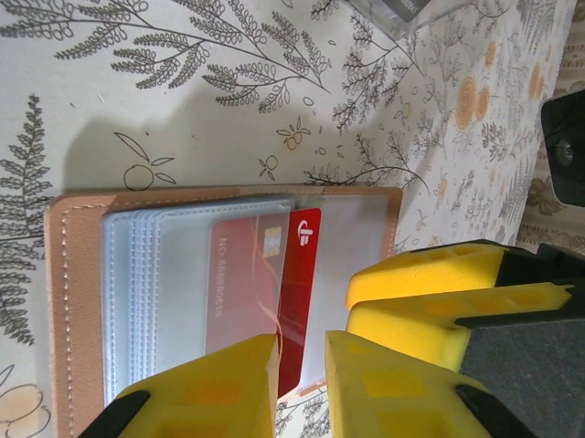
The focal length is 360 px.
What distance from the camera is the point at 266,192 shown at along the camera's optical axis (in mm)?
138

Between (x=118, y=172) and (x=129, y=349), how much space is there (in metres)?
0.051

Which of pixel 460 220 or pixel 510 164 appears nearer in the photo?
pixel 460 220

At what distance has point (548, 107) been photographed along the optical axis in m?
0.139

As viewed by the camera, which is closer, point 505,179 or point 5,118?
point 5,118

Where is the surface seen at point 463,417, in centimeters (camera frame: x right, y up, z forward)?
(2.6, -3.1, 5.4)

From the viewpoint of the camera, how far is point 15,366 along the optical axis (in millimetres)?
90

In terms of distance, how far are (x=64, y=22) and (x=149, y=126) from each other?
0.098 ft

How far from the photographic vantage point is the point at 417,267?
14.4 cm

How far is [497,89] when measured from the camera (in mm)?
323

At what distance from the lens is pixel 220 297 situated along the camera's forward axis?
0.119 metres

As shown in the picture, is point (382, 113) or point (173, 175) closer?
point (173, 175)

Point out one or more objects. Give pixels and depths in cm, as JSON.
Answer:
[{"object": "card holder", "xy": [64, 302], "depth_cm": 9.2}, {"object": "sleeve", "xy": [175, 284], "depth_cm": 10.6}]

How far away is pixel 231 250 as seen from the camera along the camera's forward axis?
11.8 centimetres

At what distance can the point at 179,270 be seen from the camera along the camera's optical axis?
0.105 metres

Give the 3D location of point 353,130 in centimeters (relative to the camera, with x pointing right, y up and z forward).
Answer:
(2.8, 4.3, 17.4)

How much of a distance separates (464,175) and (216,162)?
0.259m

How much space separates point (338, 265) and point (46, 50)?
138 mm
